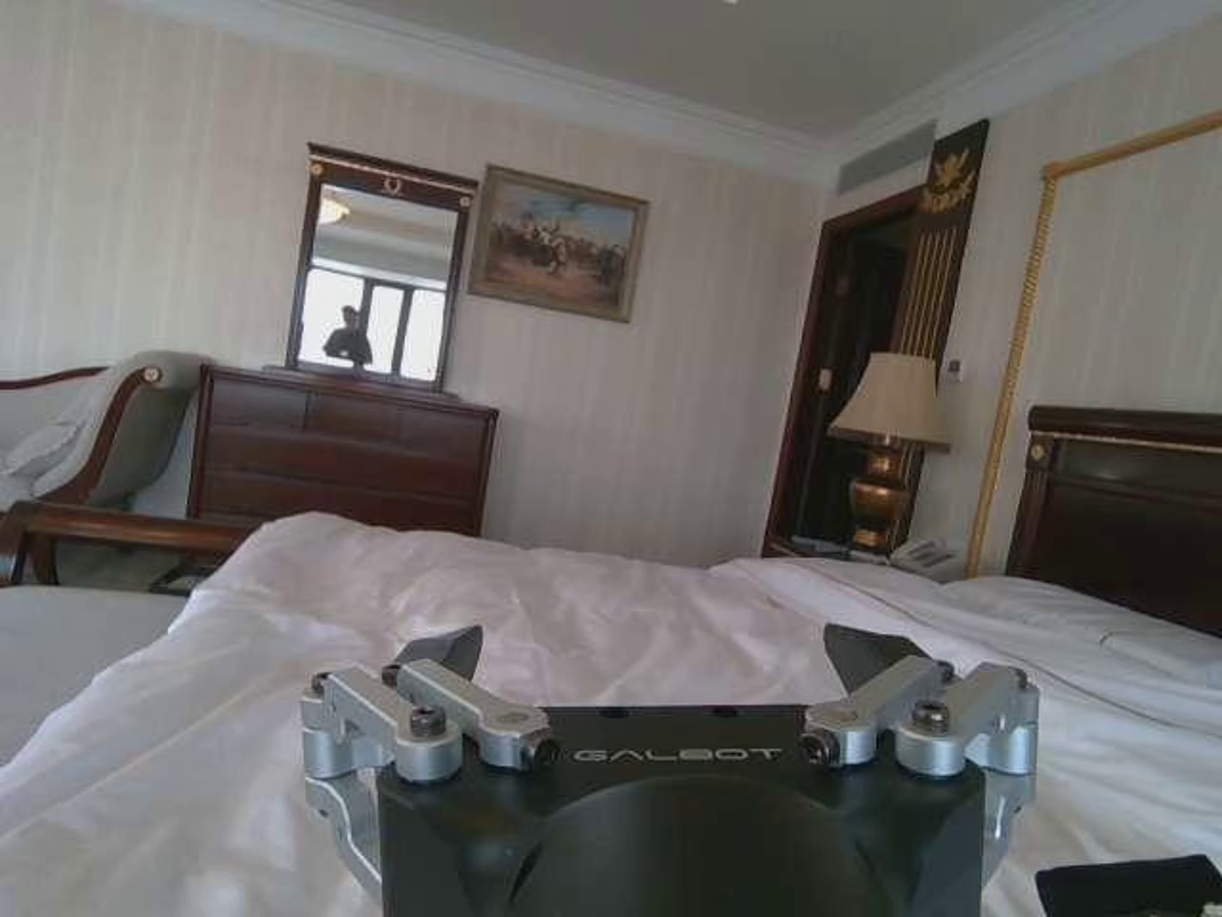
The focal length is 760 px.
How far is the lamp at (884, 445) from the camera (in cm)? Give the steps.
Real size ≈ 56.4 cm
Endpoints: (852, 502), (931, 362)
Size in pixels = √((931 − 852)² + (502 − 362)²) = 161 px
Distance = focal length × real size / size in pixels = 760 × 56.4 / 161 = 266.2 cm
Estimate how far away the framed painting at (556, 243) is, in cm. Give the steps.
Real size ≈ 78.5 cm
Endpoints: (477, 228), (639, 259)
Size in pixels = √((639 − 477)² + (259 − 228)²) = 165 px
Distance = focal length × real size / size in pixels = 760 × 78.5 / 165 = 361.6 cm
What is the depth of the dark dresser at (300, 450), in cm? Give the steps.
Real size ≈ 112.1 cm
Endpoints: (196, 440), (487, 469)
Size in pixels = √((487 − 196)² + (469 − 440)²) = 292 px
Distance = focal length × real size / size in pixels = 760 × 112.1 / 292 = 291.8 cm
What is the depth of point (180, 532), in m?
1.58
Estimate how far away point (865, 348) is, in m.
3.75
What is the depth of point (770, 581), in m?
1.76
